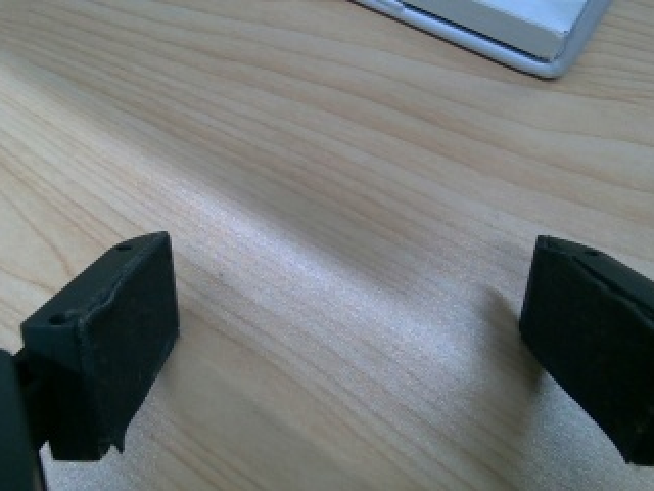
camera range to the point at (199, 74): 0.137 metres
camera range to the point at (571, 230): 0.116 metres
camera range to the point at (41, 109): 0.129 metres
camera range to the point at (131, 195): 0.117 metres
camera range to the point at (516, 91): 0.137 metres
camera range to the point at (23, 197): 0.115 metres
